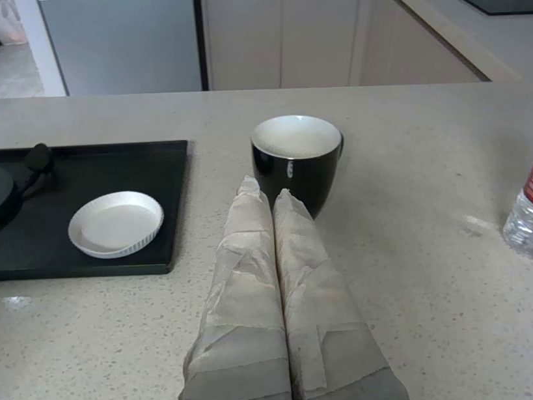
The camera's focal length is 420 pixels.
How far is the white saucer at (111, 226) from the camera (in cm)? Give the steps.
Physical span ≈ 10.1 cm
Opposite edges: (71, 240), (162, 209)
Span in pixels = √((162 − 71)² + (240 − 209)²) = 96 px
Depth = focal length × physical span ÷ span in pixels = 420 × 10.1 ÷ 96 = 44.2 cm
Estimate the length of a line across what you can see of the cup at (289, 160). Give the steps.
Physical span ≈ 8.2 cm
Opposite edges: (252, 151), (335, 172)
Span in pixels = √((335 − 252)² + (172 − 151)²) = 86 px
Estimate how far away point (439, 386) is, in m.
0.320
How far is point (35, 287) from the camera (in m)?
0.406
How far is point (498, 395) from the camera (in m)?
0.314
